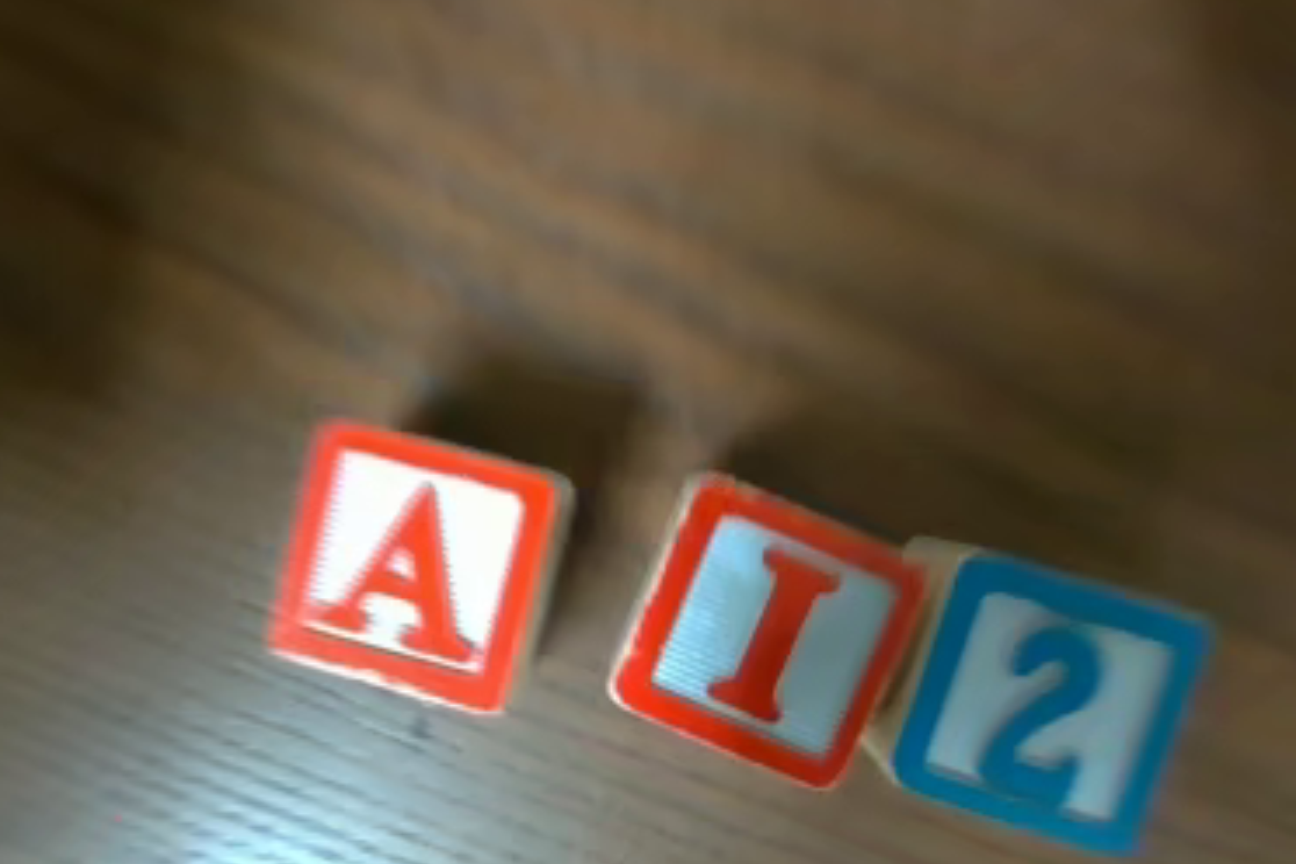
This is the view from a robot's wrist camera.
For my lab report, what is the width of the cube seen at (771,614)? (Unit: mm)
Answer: 30 millimeters
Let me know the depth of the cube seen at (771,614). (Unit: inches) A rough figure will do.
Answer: 5 inches
